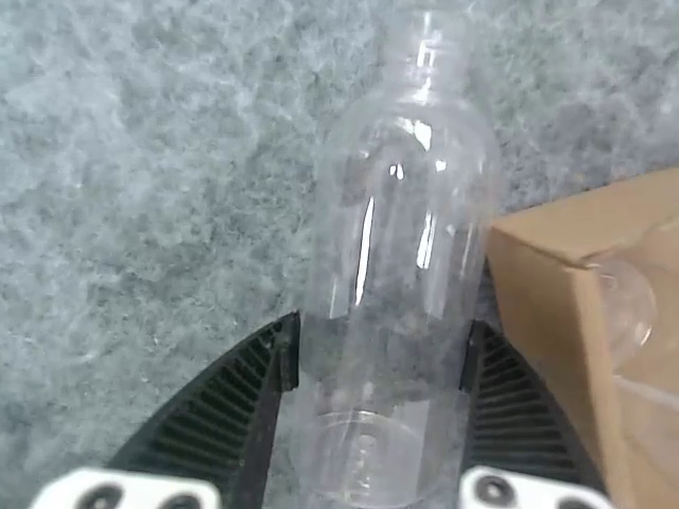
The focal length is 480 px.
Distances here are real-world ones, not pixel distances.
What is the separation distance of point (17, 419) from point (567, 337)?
0.500 feet

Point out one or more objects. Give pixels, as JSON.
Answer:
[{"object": "uncapped clear bottle", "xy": [408, 212]}]

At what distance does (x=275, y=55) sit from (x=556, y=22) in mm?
80

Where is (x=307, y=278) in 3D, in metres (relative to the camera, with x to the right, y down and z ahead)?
(-0.012, 0.007, 0.139)

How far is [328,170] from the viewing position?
133 millimetres

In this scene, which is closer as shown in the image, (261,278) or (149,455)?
(149,455)

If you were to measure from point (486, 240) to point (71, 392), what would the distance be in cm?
12.7

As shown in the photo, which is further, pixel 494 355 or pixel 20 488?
pixel 20 488

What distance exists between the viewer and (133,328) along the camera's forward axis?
0.14 metres

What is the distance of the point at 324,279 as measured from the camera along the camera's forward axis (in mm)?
131

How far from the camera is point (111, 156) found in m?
0.13

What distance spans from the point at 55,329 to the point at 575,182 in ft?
0.52

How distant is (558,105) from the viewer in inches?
5.48

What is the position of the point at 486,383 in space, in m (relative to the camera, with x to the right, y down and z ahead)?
(0.030, 0.029, 0.107)

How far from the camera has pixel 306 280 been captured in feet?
0.46

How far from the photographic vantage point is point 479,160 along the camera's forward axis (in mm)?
130

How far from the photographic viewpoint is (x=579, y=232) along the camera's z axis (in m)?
0.10
